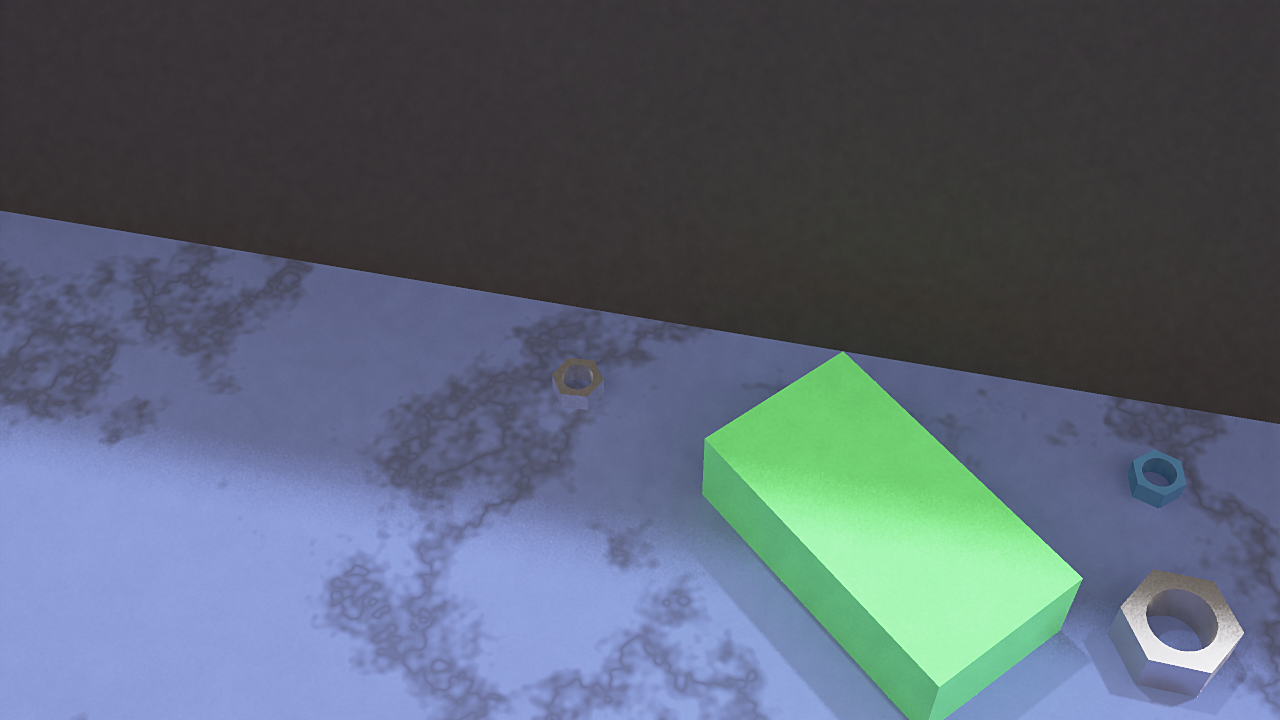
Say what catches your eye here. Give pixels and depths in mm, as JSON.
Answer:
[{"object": "block", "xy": [887, 538], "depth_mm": 285}]

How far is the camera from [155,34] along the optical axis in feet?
1.005

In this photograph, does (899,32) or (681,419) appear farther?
(681,419)

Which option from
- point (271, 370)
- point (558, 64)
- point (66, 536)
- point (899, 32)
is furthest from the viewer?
point (271, 370)

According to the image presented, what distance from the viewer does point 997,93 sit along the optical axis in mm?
272

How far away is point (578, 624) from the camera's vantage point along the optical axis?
297mm

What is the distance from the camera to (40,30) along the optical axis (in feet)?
1.026

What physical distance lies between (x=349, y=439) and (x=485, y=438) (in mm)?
28

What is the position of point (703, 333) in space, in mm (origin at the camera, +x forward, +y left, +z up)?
(340, -14, 6)

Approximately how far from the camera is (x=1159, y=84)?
26.3 centimetres

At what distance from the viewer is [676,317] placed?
0.340 metres

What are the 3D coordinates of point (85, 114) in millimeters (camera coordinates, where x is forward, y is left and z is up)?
(330, 118, 52)

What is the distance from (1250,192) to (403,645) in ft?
0.577

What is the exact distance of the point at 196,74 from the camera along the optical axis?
313 millimetres

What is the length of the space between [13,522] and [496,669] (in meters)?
0.104

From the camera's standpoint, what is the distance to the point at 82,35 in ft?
1.021

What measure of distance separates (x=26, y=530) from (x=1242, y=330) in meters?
0.244

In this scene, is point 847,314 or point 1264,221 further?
point 847,314
